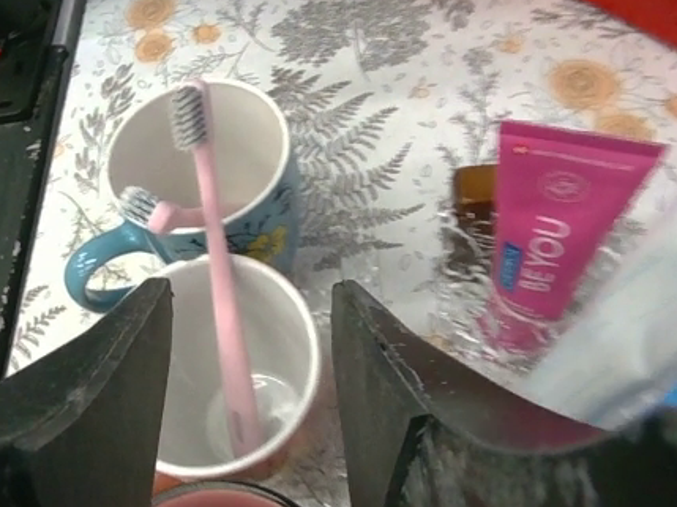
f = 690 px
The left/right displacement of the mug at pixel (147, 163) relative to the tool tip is 4.9 centimetres to the left.
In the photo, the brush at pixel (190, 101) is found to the left of the gripper.
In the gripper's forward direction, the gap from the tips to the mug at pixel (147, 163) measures 14.0 centimetres.
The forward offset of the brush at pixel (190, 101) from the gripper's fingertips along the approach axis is 8.7 centimetres.
